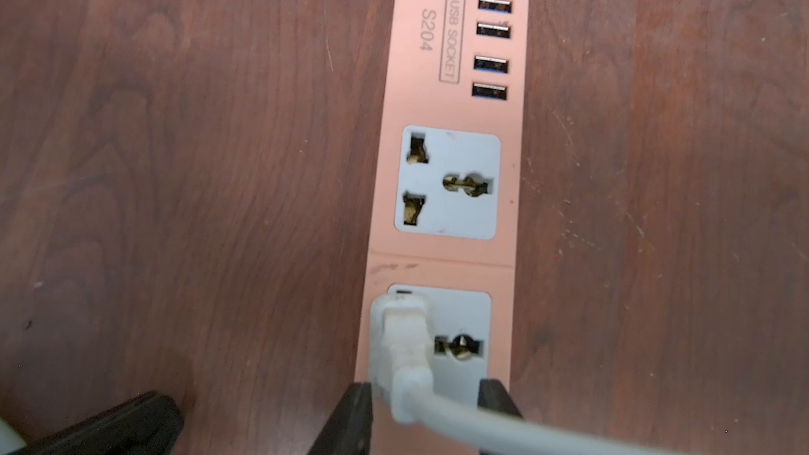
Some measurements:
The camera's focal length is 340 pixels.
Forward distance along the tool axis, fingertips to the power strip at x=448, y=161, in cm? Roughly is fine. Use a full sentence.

The approach-axis offset between the TCP and the power strip at x=448, y=161 is 7 cm.

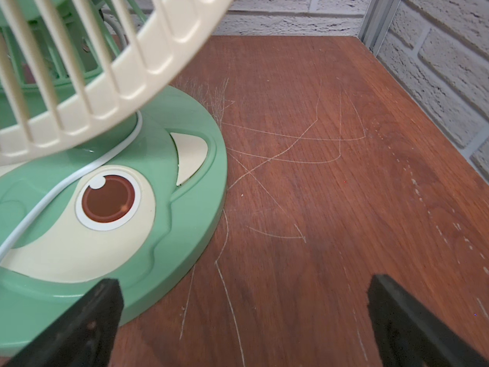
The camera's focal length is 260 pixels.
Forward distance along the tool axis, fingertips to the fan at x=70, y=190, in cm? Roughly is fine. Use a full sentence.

The approach-axis offset between the TCP and the fan at x=70, y=190 is 8 cm.

